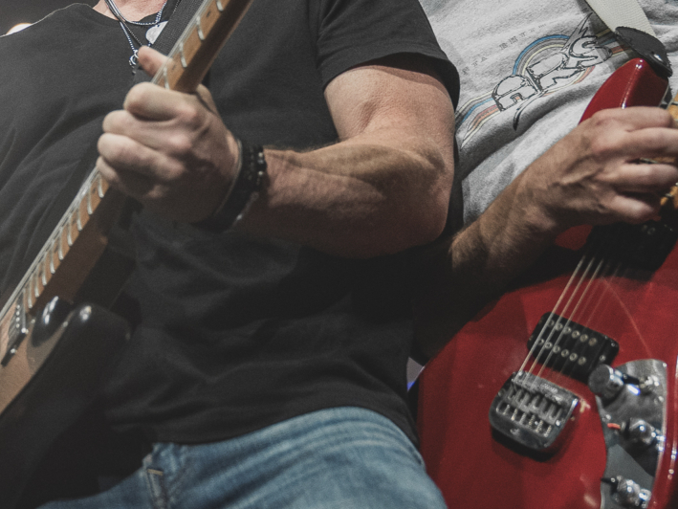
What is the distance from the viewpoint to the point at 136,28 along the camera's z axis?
7.26 ft

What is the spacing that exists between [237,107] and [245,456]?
2.29 feet

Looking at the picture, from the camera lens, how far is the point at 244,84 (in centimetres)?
185

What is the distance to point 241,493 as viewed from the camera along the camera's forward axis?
4.81 feet

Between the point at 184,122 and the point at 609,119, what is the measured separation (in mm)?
757

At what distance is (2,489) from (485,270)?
929 millimetres

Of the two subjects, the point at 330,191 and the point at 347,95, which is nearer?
the point at 330,191

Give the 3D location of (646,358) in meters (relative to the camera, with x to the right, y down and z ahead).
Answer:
(0.52, 0.17, 1.54)

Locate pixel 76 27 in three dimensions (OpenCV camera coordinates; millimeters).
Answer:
(-632, -553, 2282)

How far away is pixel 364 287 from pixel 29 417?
1.92 ft

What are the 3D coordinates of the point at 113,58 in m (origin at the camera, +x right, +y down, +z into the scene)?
(-0.51, -0.44, 2.13)

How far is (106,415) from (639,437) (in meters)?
0.88

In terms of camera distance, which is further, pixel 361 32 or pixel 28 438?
pixel 361 32

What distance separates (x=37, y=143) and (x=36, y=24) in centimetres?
40

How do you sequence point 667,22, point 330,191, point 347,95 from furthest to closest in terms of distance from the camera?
1. point 667,22
2. point 347,95
3. point 330,191

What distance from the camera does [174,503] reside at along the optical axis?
1.53 meters

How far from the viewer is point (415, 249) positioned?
1895 mm

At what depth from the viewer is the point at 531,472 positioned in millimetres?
1614

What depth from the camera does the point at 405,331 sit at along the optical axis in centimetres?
173

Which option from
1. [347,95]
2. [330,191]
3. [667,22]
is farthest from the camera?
[667,22]

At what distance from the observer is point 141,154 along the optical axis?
1293 millimetres

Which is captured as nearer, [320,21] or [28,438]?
[28,438]

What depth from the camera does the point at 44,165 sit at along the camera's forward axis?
1.99 metres
